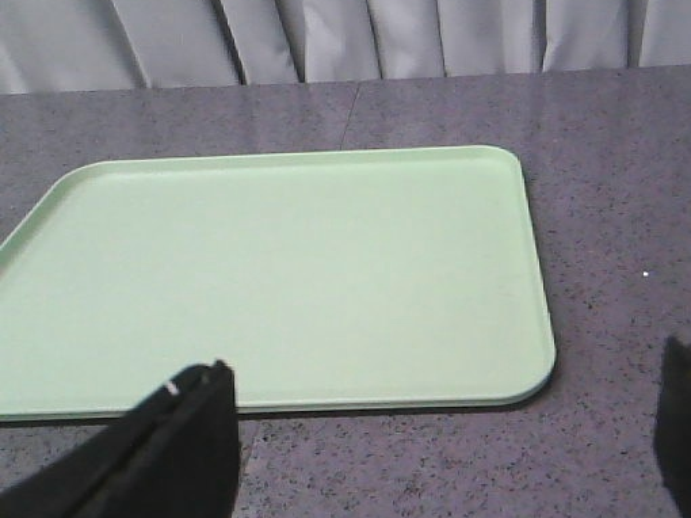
- claw tip to the light-green tray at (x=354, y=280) distance (m): 0.327
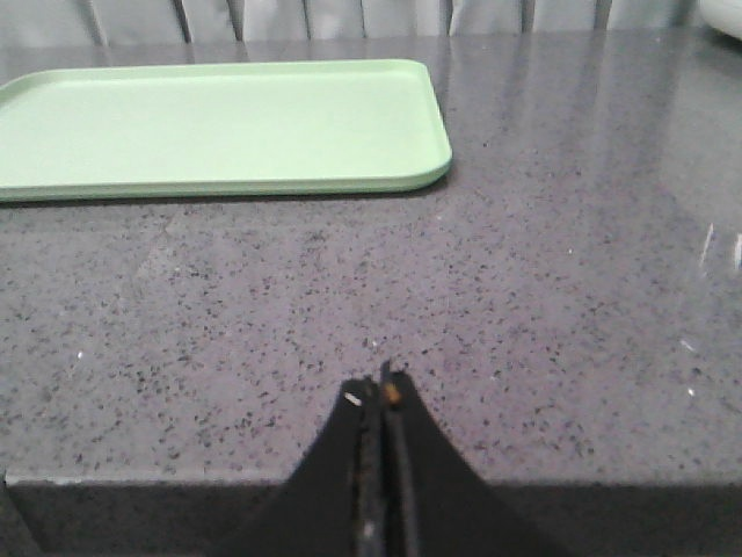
- claw tip to the tray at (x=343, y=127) distance (m): 0.339
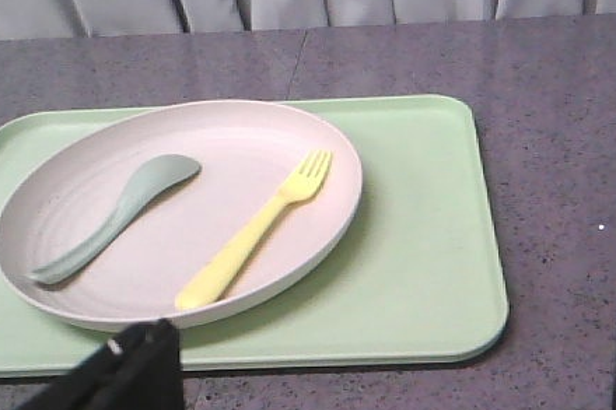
- claw tip to the light-green tray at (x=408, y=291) distance (m): 0.277
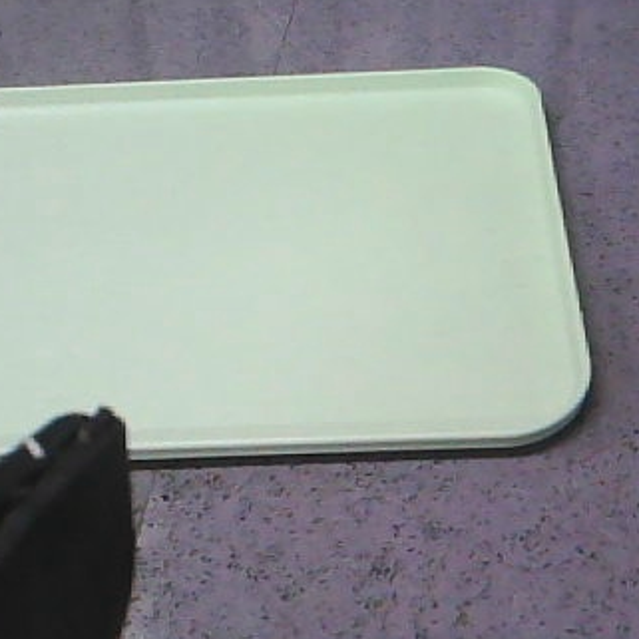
- claw tip to the tray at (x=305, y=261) distance (m): 0.327
